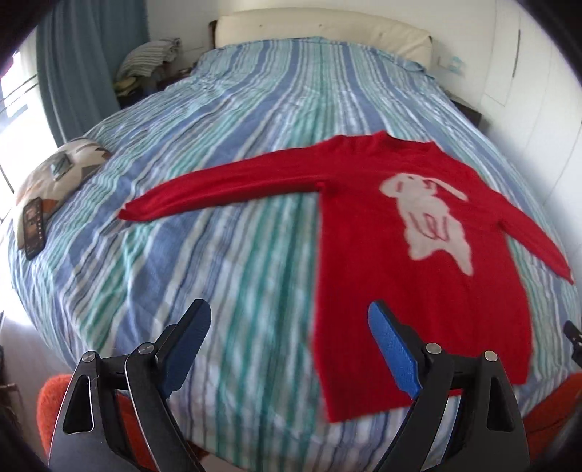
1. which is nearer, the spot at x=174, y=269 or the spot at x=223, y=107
the spot at x=174, y=269
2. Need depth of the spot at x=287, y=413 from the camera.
0.161 m
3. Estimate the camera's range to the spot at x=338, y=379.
0.173 m
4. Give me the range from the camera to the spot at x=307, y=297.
0.229 m
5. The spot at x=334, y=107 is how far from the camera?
0.585 m
